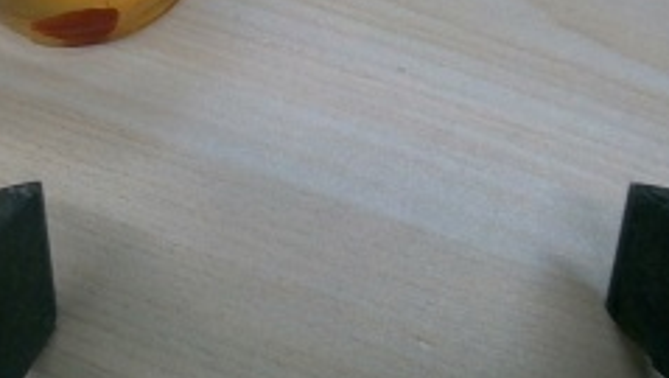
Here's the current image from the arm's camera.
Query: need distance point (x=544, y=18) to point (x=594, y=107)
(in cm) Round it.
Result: 2 centimeters
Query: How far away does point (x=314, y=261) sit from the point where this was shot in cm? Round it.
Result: 10 centimeters
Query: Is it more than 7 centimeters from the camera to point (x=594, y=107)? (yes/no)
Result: yes
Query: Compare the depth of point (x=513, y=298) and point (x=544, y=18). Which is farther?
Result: point (x=544, y=18)
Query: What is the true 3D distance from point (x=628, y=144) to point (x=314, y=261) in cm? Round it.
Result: 6 centimeters
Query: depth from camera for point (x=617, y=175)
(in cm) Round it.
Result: 11 centimeters
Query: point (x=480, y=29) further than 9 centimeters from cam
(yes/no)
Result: yes
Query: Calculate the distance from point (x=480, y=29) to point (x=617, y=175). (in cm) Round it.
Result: 4 centimeters
